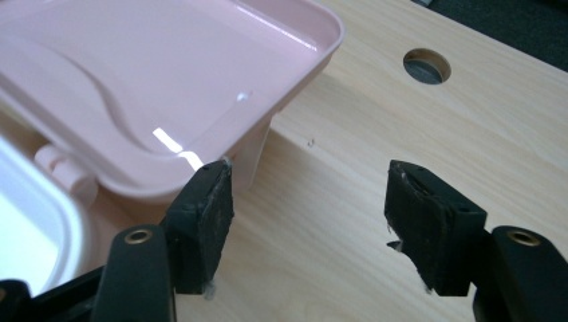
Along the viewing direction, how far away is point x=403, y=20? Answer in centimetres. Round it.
33 centimetres
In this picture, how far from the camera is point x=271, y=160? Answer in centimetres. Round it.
25 centimetres
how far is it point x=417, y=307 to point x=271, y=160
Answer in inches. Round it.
6 inches
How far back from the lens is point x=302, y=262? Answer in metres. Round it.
0.21 metres
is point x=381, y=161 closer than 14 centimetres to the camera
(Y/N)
N
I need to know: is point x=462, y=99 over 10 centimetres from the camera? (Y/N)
Y
